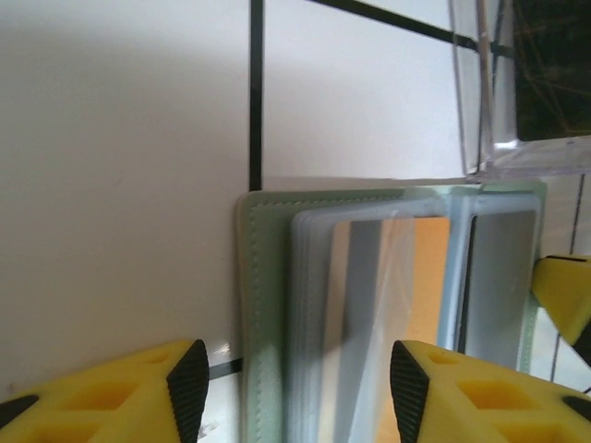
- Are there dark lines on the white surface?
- Yes, dark lines run across the white surface.
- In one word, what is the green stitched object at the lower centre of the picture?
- Wallet
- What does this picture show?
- A close view of an open green wallet-like holder with clear plastic sleeves on a white surface with dark lines, with yellow and black gripper fingers at the bottom and a clear plastic object at the top right.
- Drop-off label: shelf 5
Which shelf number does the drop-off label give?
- The drop-off label gives shelf 5.
- Could you estimate how far the card holder seen at (266, 277) is from the camera?
- Somewhere near 10.0cm.
